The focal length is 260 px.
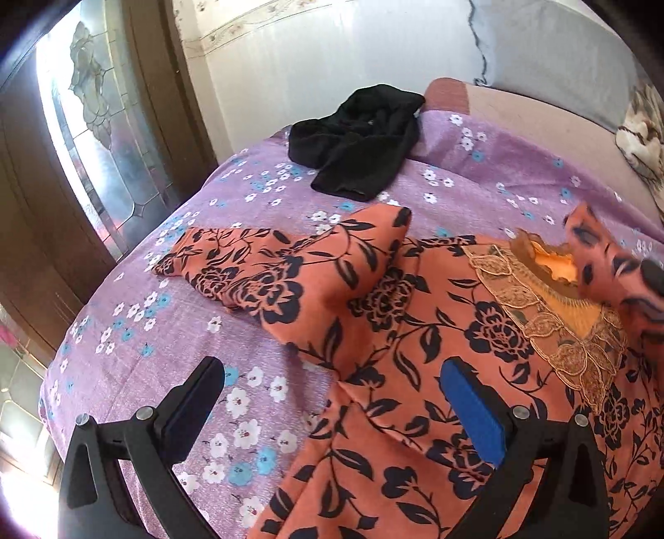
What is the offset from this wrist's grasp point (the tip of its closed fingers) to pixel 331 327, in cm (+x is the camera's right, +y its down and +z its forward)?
(0.1, -0.6, 3.8)

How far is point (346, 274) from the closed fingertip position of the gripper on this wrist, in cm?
6.9

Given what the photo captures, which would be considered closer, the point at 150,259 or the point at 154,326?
the point at 154,326

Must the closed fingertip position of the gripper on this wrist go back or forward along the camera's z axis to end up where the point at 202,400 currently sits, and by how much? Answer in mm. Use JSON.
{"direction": "back", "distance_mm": 49}

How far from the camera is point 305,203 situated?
1.321 feet

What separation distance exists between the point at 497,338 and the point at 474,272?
8.5cm

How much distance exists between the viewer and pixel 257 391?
19.2cm

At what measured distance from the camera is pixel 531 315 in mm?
197

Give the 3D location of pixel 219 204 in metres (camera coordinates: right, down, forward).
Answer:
(-0.228, -0.165, 0.467)

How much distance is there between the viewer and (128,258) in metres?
0.397

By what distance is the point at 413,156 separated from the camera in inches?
17.39

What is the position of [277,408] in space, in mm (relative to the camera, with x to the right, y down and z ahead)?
(-42, 95, 177)

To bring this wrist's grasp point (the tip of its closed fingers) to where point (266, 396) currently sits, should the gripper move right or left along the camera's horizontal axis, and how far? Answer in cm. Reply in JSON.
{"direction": "left", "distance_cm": 5.2}

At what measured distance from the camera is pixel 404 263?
0.261 m

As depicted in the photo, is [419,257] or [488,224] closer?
[419,257]

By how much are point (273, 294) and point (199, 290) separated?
0.150m

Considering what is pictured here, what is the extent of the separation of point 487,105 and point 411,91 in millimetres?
319

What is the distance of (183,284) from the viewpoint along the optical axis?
30.9 cm

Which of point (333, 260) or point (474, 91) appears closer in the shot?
point (333, 260)

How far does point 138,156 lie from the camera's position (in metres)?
0.618

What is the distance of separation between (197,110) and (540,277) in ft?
3.853

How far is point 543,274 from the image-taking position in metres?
0.225

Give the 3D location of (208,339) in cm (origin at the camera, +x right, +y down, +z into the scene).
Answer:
(-12.6, 5.6, 23.7)

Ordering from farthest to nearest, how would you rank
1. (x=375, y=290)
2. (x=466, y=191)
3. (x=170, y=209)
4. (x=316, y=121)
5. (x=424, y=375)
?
1. (x=170, y=209)
2. (x=316, y=121)
3. (x=466, y=191)
4. (x=375, y=290)
5. (x=424, y=375)

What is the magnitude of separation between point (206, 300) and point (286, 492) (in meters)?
0.228

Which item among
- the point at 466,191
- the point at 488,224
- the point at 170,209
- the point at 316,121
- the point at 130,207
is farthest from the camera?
the point at 170,209

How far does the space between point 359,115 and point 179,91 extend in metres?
0.754
